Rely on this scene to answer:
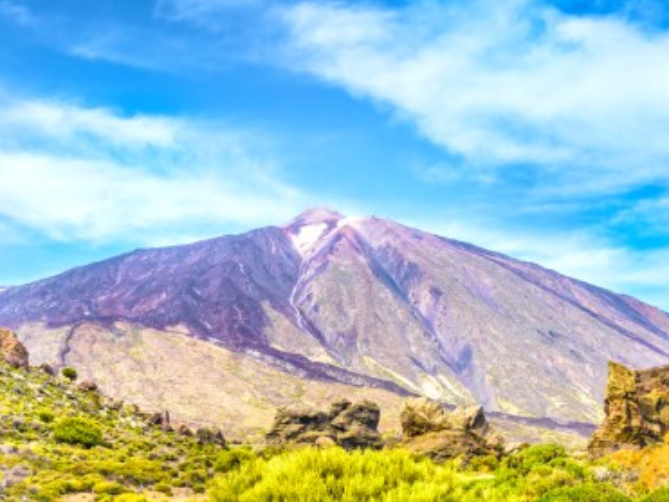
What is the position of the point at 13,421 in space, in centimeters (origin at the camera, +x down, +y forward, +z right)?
(1054, 4414, -1988)

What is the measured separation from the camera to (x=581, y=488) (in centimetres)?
1674

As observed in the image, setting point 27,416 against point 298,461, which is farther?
point 27,416

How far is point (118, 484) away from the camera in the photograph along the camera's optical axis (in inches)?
1280

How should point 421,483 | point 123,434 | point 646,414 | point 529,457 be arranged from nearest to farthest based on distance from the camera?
point 421,483, point 529,457, point 646,414, point 123,434

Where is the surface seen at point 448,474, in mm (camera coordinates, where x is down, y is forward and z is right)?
(3191, 10377, 1621)

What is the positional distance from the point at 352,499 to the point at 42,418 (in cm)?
4243

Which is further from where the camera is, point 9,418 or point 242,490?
point 9,418

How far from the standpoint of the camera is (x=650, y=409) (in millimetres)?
39900

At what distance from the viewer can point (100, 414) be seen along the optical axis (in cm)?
5257

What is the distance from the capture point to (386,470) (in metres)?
10.2

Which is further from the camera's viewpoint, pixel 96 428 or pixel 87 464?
pixel 96 428

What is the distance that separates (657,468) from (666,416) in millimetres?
21650

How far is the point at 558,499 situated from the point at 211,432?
134 feet

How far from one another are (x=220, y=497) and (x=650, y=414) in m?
35.2

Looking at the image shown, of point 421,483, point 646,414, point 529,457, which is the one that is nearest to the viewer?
point 421,483

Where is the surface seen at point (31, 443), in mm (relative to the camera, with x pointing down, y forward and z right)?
(10984, 40862, -17352)

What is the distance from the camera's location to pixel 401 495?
9028 mm

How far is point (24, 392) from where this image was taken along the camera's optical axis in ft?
169

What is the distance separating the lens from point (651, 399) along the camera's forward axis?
40306 mm

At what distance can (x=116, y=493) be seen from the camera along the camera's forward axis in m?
30.9

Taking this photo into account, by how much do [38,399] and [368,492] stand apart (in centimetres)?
4745

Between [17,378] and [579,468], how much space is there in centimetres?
4420
